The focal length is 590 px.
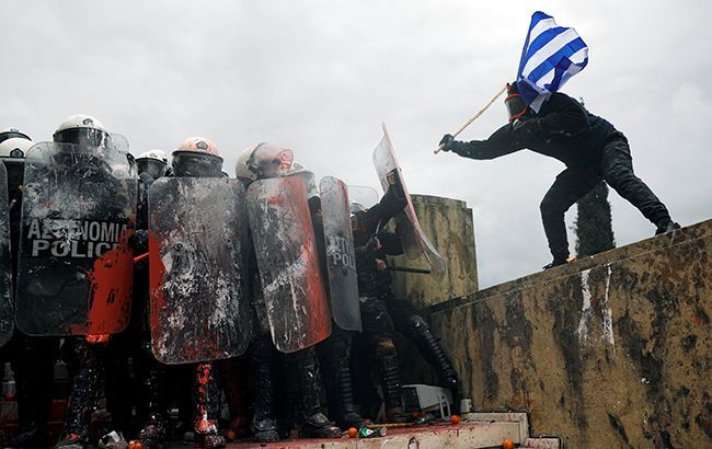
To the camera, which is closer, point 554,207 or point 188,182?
point 188,182

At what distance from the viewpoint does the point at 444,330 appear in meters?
4.93

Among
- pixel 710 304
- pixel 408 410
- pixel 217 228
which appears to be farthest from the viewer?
pixel 408 410

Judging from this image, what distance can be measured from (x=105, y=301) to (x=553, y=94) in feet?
11.1

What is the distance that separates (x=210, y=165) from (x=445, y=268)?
237 centimetres

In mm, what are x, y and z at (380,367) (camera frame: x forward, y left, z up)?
(4508, -187, -1084)

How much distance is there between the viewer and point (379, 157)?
488 centimetres

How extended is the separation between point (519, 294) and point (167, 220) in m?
2.38

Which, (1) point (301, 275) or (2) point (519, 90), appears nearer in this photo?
(1) point (301, 275)

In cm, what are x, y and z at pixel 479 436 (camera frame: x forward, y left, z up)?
(374, -77, -133)

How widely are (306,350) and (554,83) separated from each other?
2664mm

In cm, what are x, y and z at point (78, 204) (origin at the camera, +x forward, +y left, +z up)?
(338, 158, 12)

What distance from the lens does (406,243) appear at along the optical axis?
16.9 ft

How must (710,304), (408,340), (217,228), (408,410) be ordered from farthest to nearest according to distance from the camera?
(408,340)
(408,410)
(217,228)
(710,304)

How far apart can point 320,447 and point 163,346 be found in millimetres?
1017

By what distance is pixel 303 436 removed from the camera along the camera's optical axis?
3754 millimetres

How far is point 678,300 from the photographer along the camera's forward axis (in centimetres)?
304

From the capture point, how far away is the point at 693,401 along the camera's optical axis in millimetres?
2934

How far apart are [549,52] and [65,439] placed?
13.5 feet

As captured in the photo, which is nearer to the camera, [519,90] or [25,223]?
[25,223]

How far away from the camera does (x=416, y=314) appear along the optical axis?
4.96 meters

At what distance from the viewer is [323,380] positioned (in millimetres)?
4688

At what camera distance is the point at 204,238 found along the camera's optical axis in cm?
354
